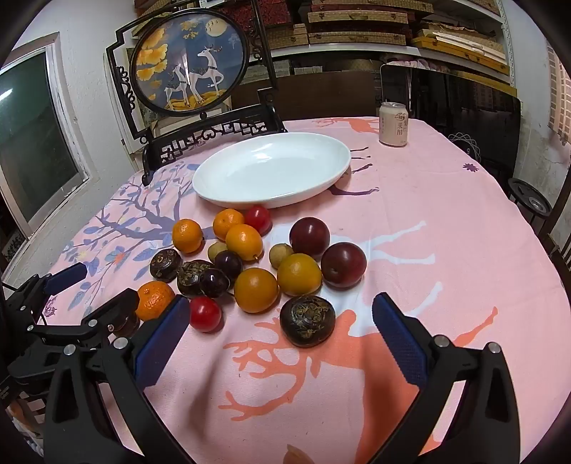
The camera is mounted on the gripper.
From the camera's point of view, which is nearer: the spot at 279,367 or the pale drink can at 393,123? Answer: The spot at 279,367.
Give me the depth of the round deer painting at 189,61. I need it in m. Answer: 0.375 m.
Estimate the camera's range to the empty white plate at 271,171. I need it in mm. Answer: 359 mm.
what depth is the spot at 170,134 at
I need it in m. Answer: 0.482 m.
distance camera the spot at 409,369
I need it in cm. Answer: 6.4 cm.
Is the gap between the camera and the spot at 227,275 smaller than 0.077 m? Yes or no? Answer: No.
